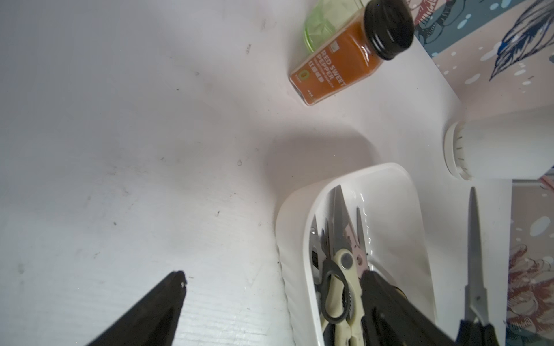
is the gripper right of the orange spice bottle located at x=338, y=60
Write 1 for yes and 0 for no. -> 0
How far forward along the gripper's axis does the orange spice bottle located at x=338, y=60 sit relative to the gripper's fingertips? [centimeters] Use a full sentence. -> Projected onto the approach axis, the distance from the fingertips to the orange spice bottle located at x=338, y=60 comes to 12.6 cm.
in gripper frame, up/down to the orange spice bottle located at x=338, y=60? [centimeters] Use a full sentence. -> In the wrist view, the vertical jog that puts the tool tip in line with the orange spice bottle located at x=338, y=60 is 9.1 cm up.
